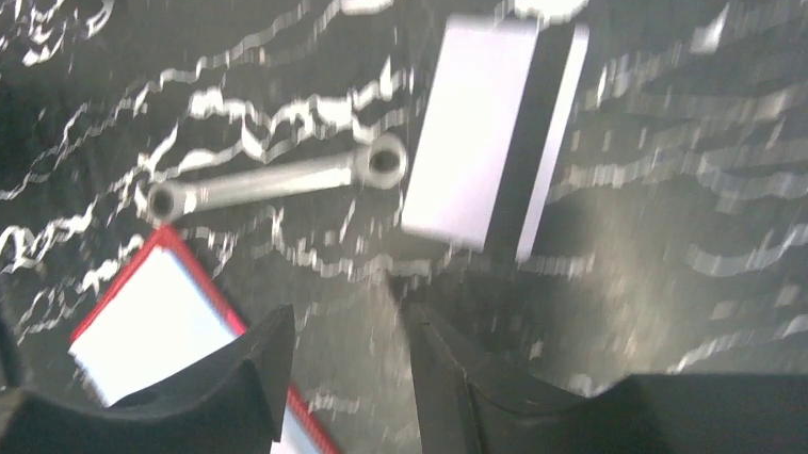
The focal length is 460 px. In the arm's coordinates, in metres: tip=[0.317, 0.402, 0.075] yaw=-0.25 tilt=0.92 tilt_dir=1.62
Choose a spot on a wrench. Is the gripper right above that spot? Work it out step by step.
Wrench: at (373, 164)
Going straight down, the gripper lands at: (397, 296)
Offset right in the image ≈ -0.008 m
Offset up in the image ≈ 0.057 m
Image right, in the arm's axes = (cos(yaw), sin(yaw)) = (cos(-0.25), sin(-0.25)) = (0.969, -0.247)
Image up, in the arm's axes = (-sin(yaw), cos(yaw)) = (0.247, 0.969)
Move = offset right * image right + offset up * image up = -0.008 * (0.969, -0.247) + 0.057 * (0.247, 0.969) = (0.006, 0.057) m
New position = tip + move = (0.317, 0.402) + (0.006, 0.057) = (0.323, 0.459) m
Length of the move = sqrt(0.006^2 + 0.057^2) = 0.057 m
Lined up (within 0.02 m)? 0.057 >= 0.02, so no
